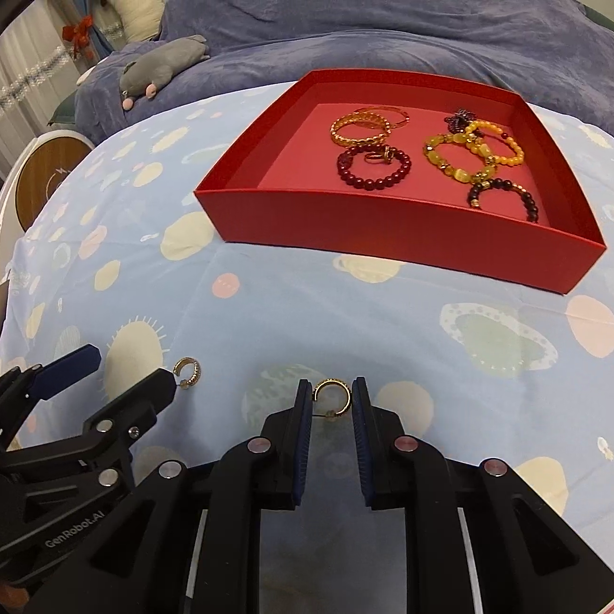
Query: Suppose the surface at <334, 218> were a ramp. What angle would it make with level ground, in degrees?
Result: 89°
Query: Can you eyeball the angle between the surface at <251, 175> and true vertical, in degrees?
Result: 3°
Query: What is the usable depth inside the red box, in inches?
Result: 1.9 inches
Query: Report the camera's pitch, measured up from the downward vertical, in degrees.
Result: 31°
